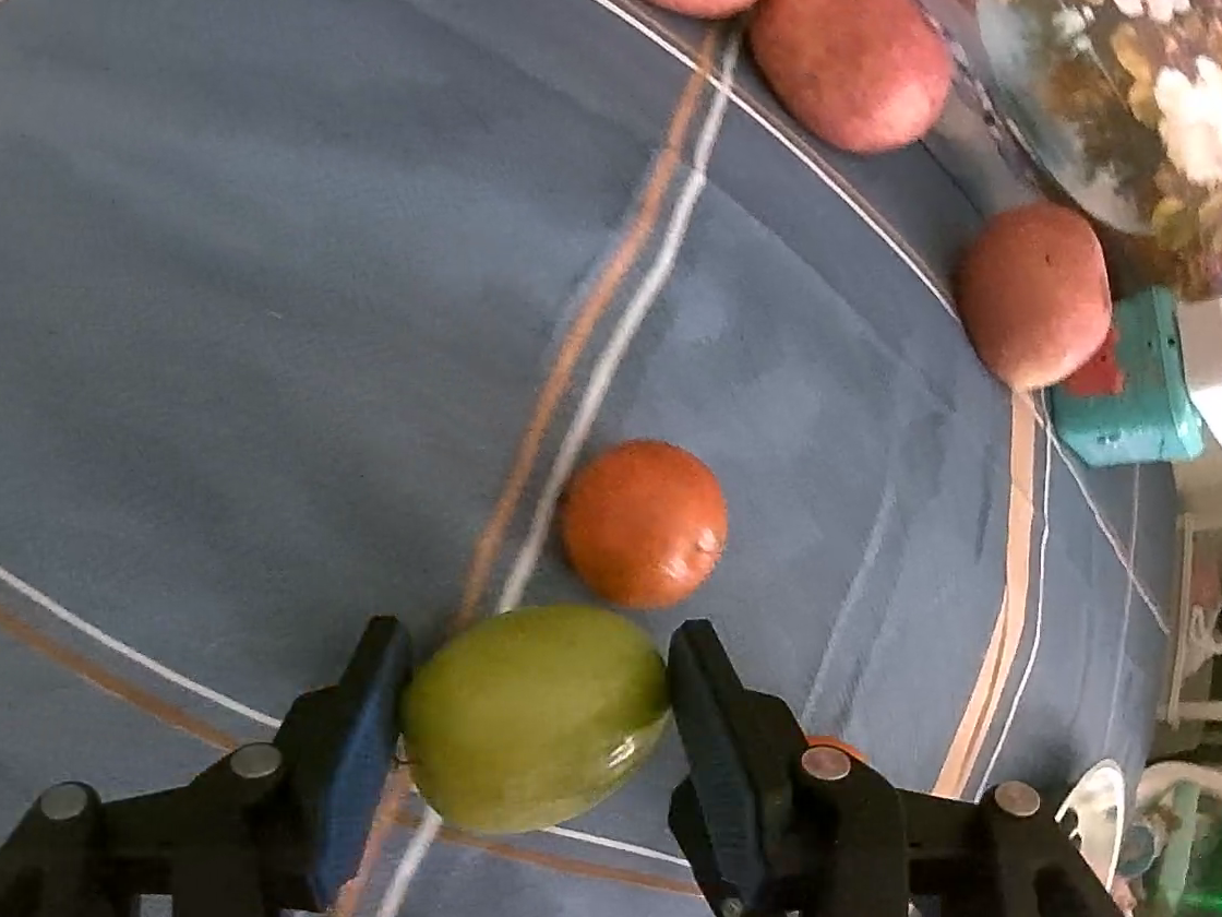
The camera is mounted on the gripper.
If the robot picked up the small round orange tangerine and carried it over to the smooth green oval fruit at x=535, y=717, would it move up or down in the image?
down
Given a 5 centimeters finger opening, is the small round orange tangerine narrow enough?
Yes.
